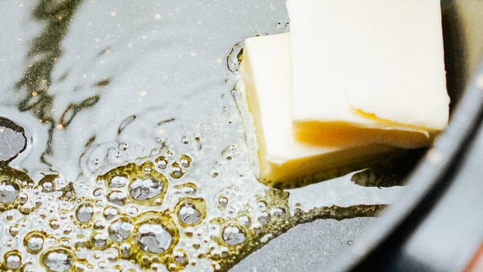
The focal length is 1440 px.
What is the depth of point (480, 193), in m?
0.273
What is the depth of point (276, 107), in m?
0.346
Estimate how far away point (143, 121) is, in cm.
36.5
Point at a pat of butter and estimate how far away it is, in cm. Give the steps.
Pixel: (368, 68)
Edges: (290, 27), (447, 109)
Size in pixels = sqrt((447 - 290)**2 + (109 - 27)**2) = 177 px
Physical size ~ 4.2 cm
Distance from the camera = focal length * physical size / size in pixels = 1440 * 4.2 / 177 = 34.2 cm
